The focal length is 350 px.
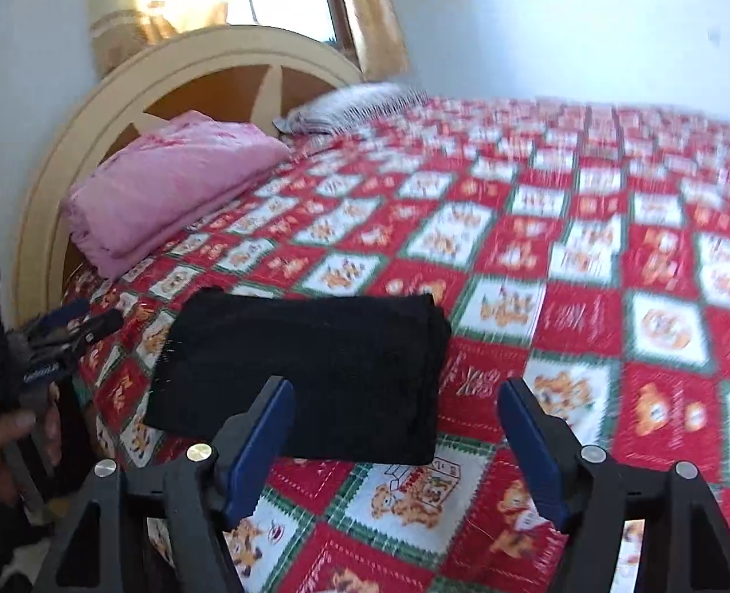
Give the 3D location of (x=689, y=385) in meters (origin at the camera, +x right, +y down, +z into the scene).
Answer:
(0.252, 0.074, 0.182)

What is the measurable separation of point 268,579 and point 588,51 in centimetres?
246.2

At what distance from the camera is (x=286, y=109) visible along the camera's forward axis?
1311 mm

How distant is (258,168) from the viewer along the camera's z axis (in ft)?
2.71

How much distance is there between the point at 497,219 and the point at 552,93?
196.4 centimetres

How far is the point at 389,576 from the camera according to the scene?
0.551ft

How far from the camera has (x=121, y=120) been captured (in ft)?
2.62

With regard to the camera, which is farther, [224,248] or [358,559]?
[224,248]

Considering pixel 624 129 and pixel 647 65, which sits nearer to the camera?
pixel 624 129

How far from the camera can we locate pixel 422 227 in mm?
465

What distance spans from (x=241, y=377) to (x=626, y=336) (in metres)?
0.34

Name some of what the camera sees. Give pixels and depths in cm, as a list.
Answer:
- pants [321, 352]: 28.7 cm

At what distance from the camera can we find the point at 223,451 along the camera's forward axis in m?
0.09

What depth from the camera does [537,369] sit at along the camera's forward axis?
0.842 ft

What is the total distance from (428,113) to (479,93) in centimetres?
124.4

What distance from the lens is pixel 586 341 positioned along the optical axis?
25.8 centimetres

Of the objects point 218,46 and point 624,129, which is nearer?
point 624,129

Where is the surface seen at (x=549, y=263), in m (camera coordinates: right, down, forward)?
(0.205, -0.036, 0.355)
